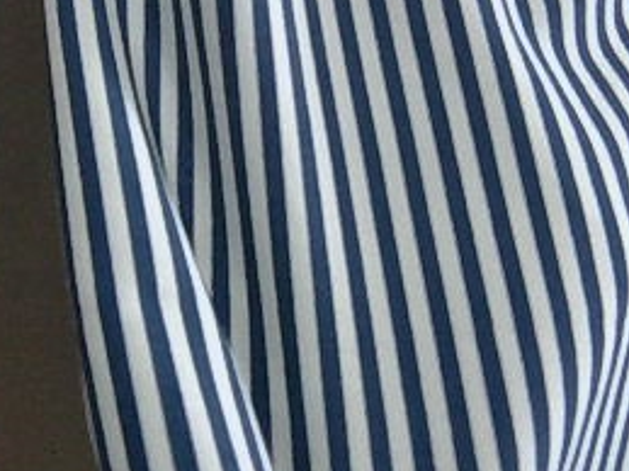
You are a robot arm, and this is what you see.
What's the camera depth reading for pixel 460,105? A rough figure will do. Say it as you would aloud. Twenty-one centimetres.
What's the camera depth reading for pixel 93,394? A rough figure will do. Say it as you would aloud. Seventeen centimetres.
What's the camera depth reading for pixel 312,149? A rough figure will do. Say it as you would aloud. Twenty centimetres.
What's the camera depth reading for pixel 120,166? A rough figure will do. Say it as you would aloud. Eighteen centimetres.
What's the camera depth reading for pixel 603,353? A rough figure will do. Say it as you would aloud. Twenty-one centimetres.
